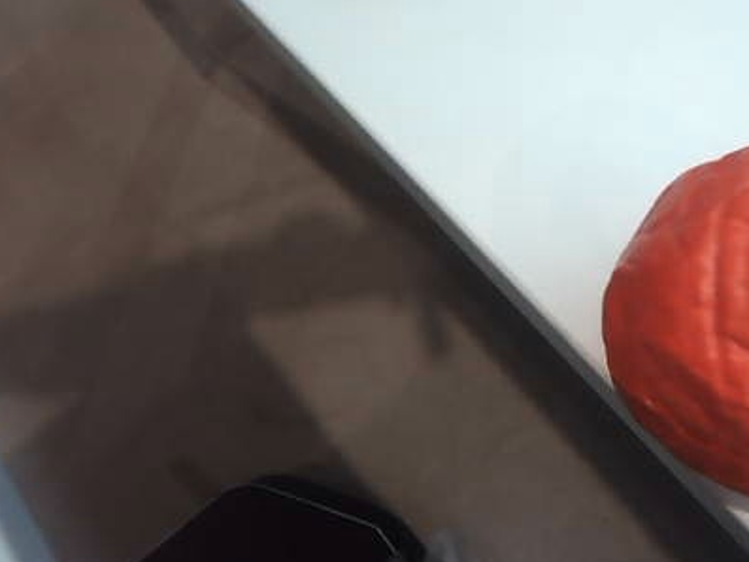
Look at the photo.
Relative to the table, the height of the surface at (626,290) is 0.046 meters.
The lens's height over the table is 0.211 meters.
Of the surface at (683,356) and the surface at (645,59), the surface at (683,356) is higher.
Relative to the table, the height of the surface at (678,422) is 0.042 meters.
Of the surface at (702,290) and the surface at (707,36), the surface at (707,36) is lower.
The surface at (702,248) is 0.059 meters above the table.
